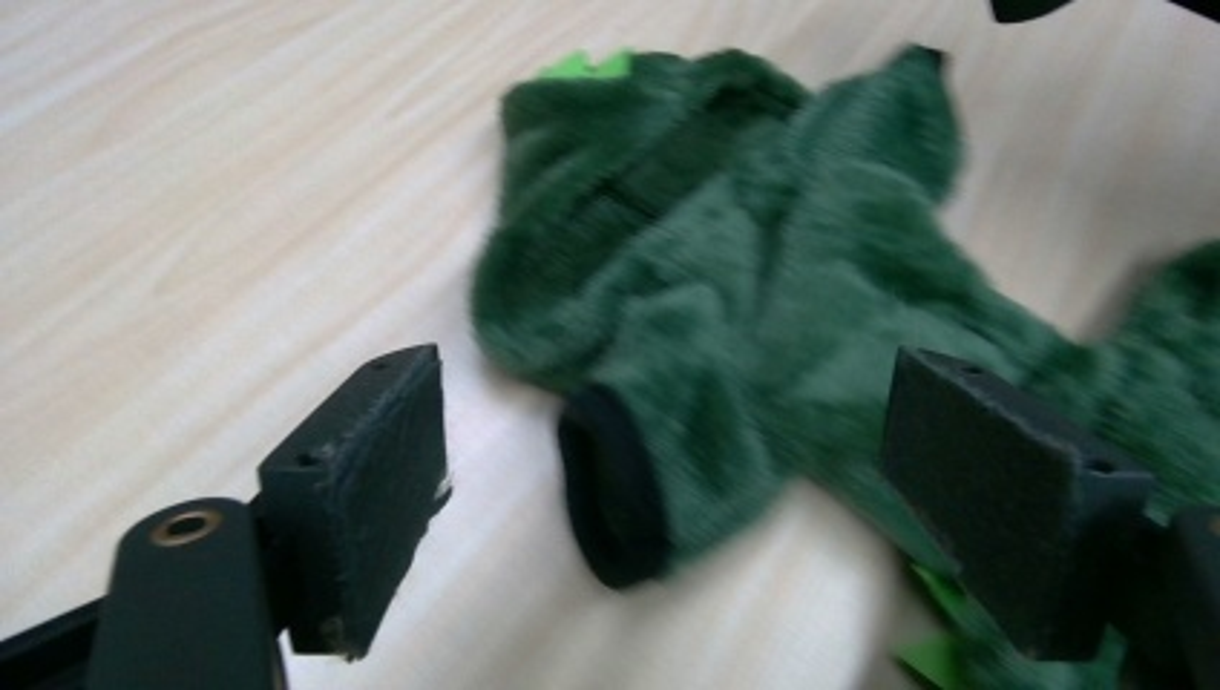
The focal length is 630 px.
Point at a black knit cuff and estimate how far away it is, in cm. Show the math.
Location: (617, 510)
Endpoints: (583, 388), (636, 583)
Apparent size = sqrt((636 - 583)**2 + (583 - 388)**2) = 202 px
Actual size ~ 4.9 cm
Distance = focal length * actual size / apparent size = 630 * 4.9 / 202 = 15.3 cm
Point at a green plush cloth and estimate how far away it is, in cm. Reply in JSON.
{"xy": [723, 263], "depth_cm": 17.2}
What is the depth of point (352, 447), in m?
0.07
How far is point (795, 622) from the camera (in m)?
0.16
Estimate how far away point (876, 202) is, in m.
0.17
